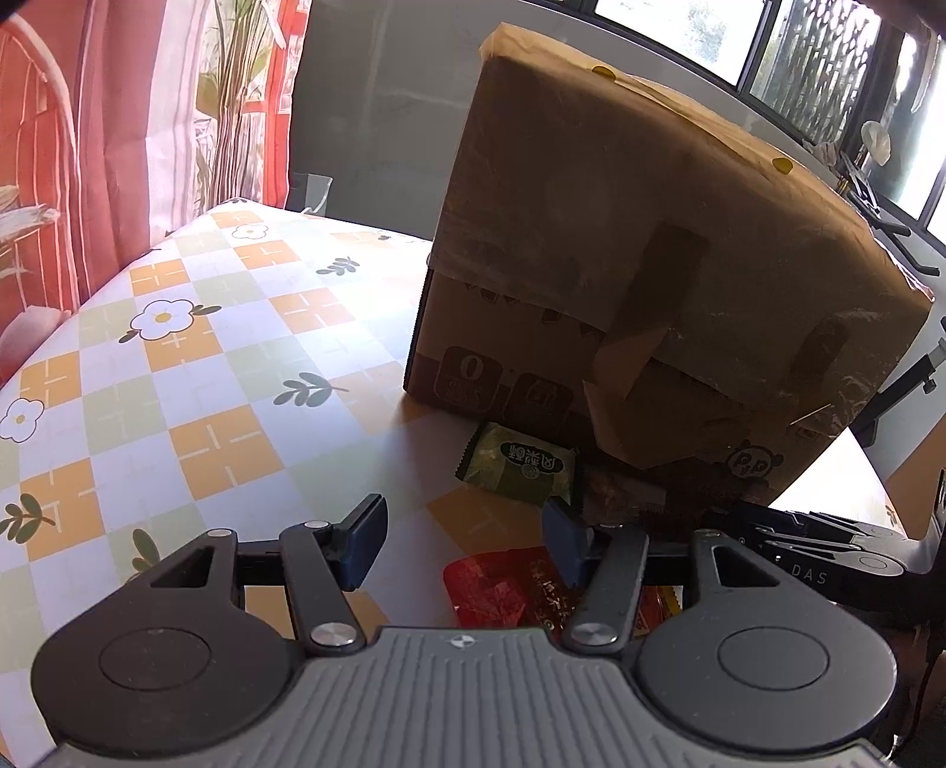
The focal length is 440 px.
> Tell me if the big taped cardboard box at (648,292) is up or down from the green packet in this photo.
up
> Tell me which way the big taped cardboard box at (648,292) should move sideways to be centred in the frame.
left
